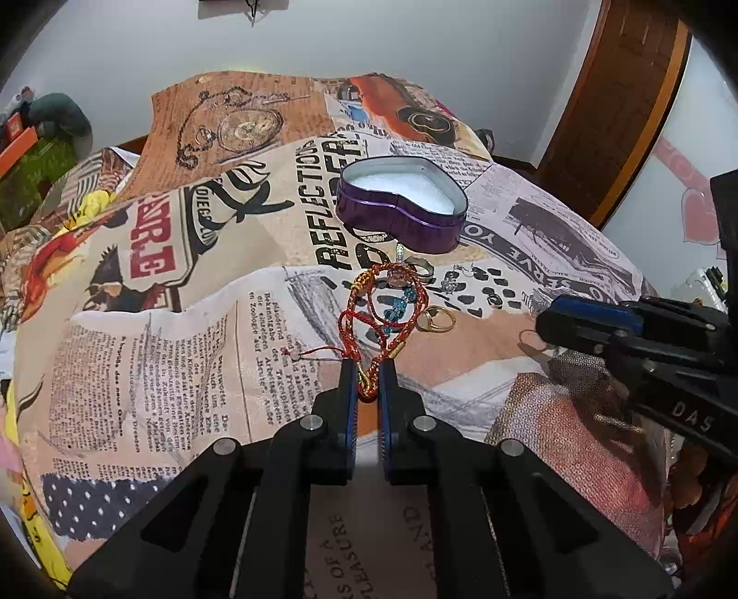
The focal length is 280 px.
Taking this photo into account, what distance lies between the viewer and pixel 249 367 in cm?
11.1

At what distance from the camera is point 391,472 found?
66 millimetres

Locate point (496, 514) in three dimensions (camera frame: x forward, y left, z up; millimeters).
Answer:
(54, -34, -59)

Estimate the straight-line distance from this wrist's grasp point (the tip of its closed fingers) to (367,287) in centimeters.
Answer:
5.1

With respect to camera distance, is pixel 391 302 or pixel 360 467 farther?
pixel 391 302

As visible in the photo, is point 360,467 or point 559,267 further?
point 559,267

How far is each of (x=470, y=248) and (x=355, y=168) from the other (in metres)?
0.110

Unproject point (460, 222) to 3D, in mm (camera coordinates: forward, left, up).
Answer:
(189, -64, 53)

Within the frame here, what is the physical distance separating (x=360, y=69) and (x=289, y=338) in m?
1.481

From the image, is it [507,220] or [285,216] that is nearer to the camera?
[285,216]

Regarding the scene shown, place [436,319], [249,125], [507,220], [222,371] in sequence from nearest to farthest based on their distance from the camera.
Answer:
[222,371], [436,319], [507,220], [249,125]

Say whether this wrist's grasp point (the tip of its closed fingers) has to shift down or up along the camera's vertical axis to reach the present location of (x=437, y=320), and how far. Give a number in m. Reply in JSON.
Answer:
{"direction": "up", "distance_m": 0.022}

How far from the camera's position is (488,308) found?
170mm

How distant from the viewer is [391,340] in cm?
13.7

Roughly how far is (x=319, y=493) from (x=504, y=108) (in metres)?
2.061

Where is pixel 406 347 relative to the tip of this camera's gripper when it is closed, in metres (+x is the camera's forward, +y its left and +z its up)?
(0.005, -0.018, 0.010)

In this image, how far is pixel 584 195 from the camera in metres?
1.420

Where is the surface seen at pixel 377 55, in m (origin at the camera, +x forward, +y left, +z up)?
(1.017, -0.035, 1.189)

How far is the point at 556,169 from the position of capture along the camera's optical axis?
5.243 ft

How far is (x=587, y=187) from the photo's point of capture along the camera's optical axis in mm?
1376

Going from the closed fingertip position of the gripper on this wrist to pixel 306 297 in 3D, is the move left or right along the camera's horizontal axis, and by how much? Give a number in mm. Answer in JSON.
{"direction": "left", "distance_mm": 32}

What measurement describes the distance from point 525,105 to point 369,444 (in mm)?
2150

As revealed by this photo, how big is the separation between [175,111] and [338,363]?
24.39 inches

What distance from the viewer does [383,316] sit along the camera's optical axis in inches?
5.85

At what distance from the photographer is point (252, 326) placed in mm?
124

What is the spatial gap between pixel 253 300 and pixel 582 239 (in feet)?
1.060

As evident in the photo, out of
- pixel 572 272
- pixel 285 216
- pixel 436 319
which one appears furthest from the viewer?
pixel 572 272
